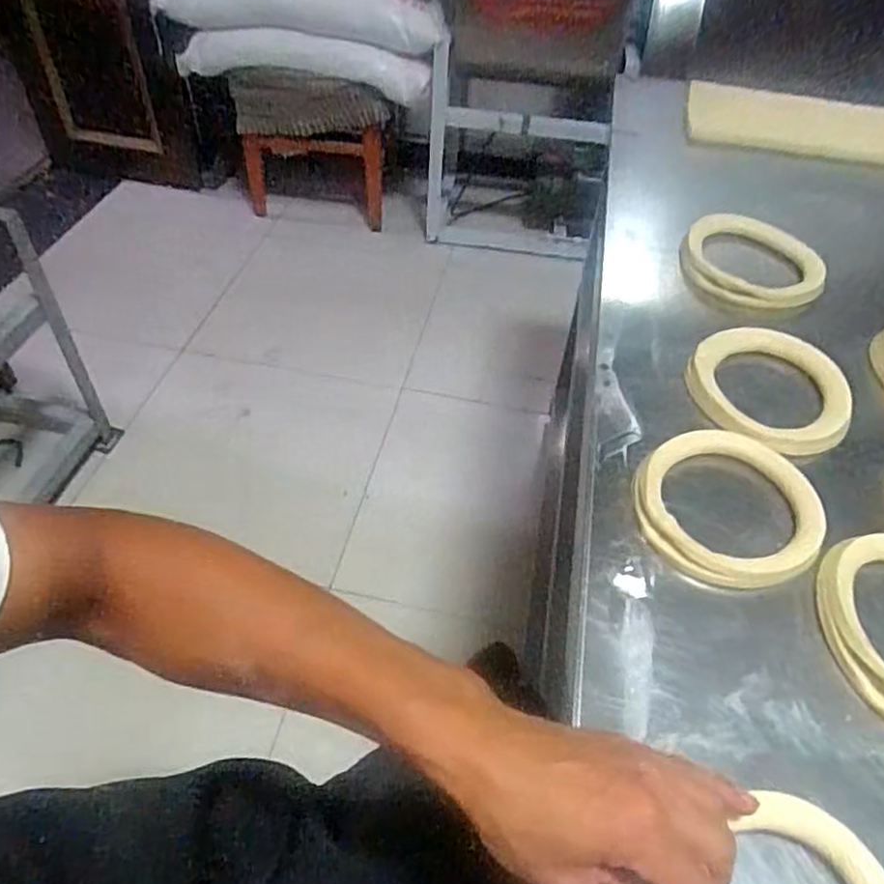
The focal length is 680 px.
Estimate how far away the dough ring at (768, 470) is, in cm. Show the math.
Edge pixels: (634, 513), (825, 513)
Real size ≈ 14.1 cm
Apparent size = 825 − 634 = 191 px
Depth = focal length × real size ÷ apparent size = 680 × 14.1 ÷ 191 = 50.2 cm
